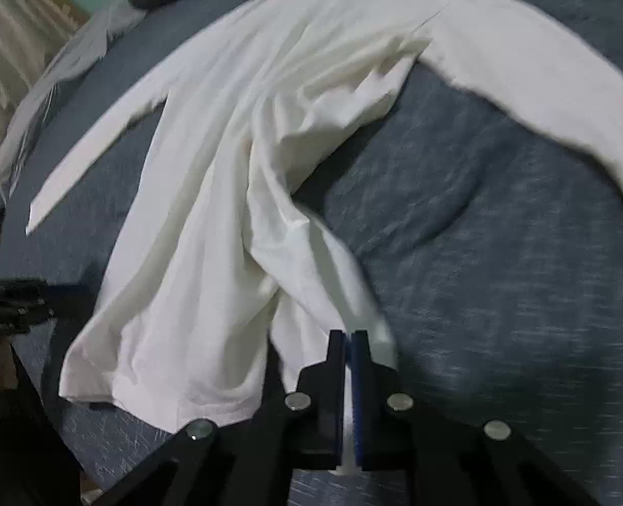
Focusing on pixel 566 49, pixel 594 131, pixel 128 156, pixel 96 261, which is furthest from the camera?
pixel 128 156

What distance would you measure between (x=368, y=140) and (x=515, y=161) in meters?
0.105

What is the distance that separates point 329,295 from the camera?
0.165m

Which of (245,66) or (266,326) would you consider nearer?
(266,326)

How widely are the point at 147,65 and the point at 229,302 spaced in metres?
0.610

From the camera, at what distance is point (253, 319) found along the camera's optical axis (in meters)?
0.191

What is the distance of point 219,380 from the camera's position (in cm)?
17.9

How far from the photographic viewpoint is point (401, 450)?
2.52 inches

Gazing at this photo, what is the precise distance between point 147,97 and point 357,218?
1.297 ft

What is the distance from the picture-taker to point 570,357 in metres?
0.112

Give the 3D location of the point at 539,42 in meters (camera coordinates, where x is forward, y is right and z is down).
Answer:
(0.185, 0.205, -0.202)

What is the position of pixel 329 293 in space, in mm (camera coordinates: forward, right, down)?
(165, 10, 21)

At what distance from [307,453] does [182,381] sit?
14.8 centimetres

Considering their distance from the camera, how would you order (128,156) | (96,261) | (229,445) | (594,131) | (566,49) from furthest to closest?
(128,156)
(96,261)
(566,49)
(594,131)
(229,445)

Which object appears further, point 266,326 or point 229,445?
point 266,326

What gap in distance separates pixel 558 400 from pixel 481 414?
43mm

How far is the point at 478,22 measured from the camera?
21.4 cm

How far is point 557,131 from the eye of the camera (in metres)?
0.156

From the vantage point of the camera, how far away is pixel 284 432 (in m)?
0.070

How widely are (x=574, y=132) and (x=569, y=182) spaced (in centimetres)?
4.4

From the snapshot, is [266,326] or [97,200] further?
[97,200]

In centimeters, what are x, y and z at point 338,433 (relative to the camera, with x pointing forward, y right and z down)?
(7.2, 0.6, 4.7)

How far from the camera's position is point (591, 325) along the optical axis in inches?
4.39
